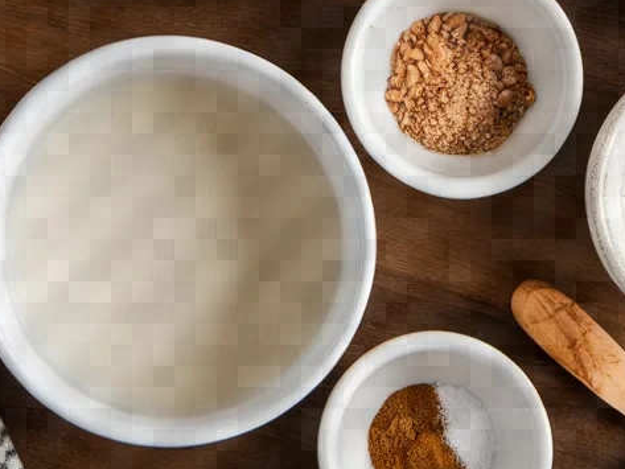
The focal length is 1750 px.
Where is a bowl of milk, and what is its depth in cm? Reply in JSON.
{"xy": [171, 242], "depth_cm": 43.5}
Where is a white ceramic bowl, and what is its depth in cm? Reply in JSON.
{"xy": [11, 175], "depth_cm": 41.2}
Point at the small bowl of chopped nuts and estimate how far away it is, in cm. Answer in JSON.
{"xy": [461, 77], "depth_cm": 44.7}
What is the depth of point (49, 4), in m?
0.452
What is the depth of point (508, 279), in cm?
45.7
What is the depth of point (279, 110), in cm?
42.2
